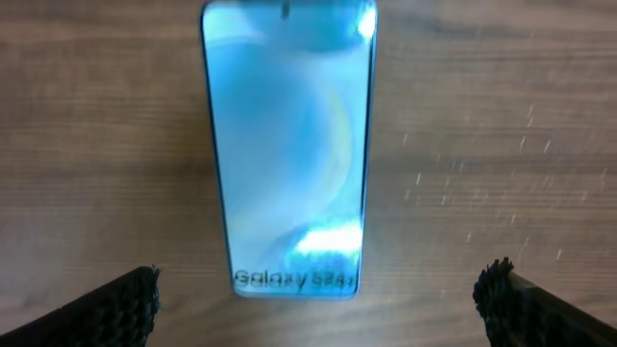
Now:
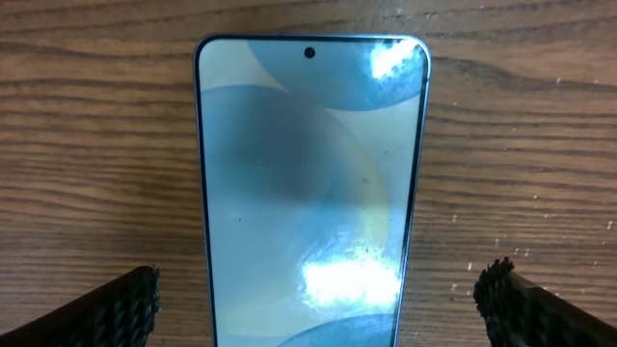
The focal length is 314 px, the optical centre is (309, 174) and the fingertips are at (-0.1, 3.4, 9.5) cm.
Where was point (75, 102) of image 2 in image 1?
[108, 58]
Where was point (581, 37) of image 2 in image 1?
out of view
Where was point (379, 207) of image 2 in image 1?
[345, 142]
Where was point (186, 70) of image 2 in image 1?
[192, 26]
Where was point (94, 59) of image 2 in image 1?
[121, 20]
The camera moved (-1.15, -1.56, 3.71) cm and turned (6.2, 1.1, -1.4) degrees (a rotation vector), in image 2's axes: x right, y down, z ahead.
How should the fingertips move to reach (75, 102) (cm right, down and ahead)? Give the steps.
Match in image 1: (108, 58)
Lens distortion: small
Corrected for the turn = (108, 58) rotated by (-6.2, -1.1, 1.4) degrees = (109, 89)
Parallax in x = 109 - 75 = 34 px
Pixels from centre = 109 - 309 = -200 px
Depth = (focal length * move right - pixels from centre * move ahead) / parallax = (314 * (-1.15) - (-200) * 3.71) / 34 = (-361.1 - (-742)) / 34 = 380.9 / 34 = 11.2 cm
Right of the camera = (x - centre x) * depth / focal length = (75 - 309) * 11.2 / 314 = -8.3 cm
Down from the camera = (y - centre y) * depth / focal length = (102 - 174) * 11.2 / 314 = -2.6 cm
From the fingertips = (right, down, depth) - fingertips = (-8.3, -2.6, 11.2) - (-0.1, 3.4, 9.5) = (-8.2, -6.0, 1.7) cm
Between the fingers? no
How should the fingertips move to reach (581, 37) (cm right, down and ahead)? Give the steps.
Match in image 1: out of view, so can't triangulate
Depth ≈ 10.2 cm
Right of the camera ≈ 9.0 cm
Down from the camera ≈ -4.5 cm
From the fingertips = (right, down, depth) - fingertips = (9.0, -4.5, 10.2) - (-0.1, 3.4, 9.5) = (9.1, -7.9, 0.7) cm
Between the fingers? no
